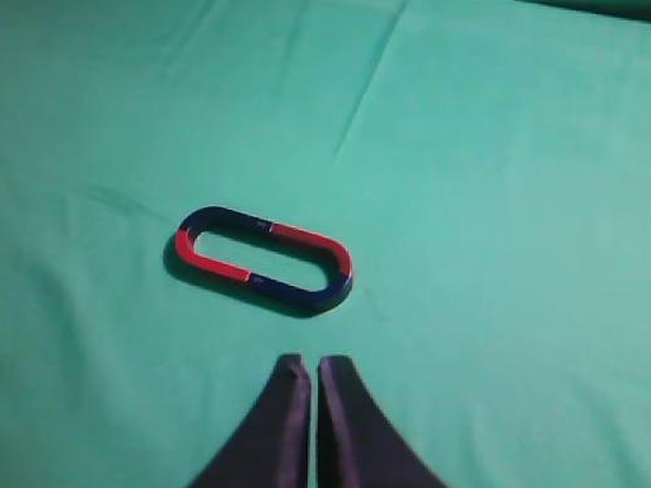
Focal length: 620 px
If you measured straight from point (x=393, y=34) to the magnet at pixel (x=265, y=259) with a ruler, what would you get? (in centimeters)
30 cm.

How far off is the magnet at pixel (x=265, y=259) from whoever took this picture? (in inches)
22 in.

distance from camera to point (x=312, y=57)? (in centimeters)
67 cm.

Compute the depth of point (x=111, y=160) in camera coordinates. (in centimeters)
64 cm.

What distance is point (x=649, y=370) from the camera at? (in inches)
18 in.

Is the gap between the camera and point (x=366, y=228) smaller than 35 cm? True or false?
False.

